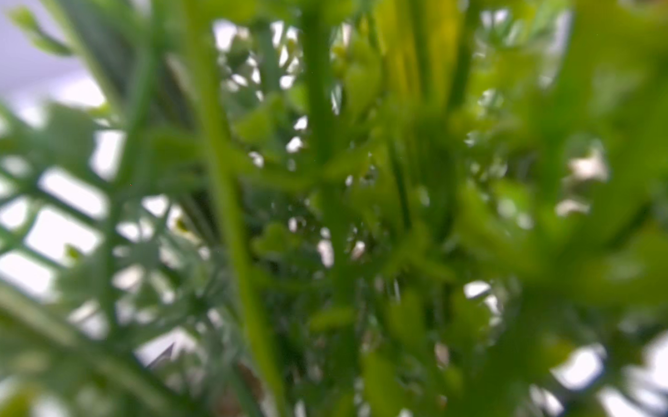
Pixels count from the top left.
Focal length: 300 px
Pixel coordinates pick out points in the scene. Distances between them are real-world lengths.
The distance from pixel (398, 362) to pixel (304, 343) is 0.026 metres.
Pixel (297, 356) lies at roughly 0.089 metres from the camera.
Along the camera's viewing axis, pixel (304, 343) is 0.087 metres out.
Looking through the camera, pixel (389, 360) is about 0.078 metres away.
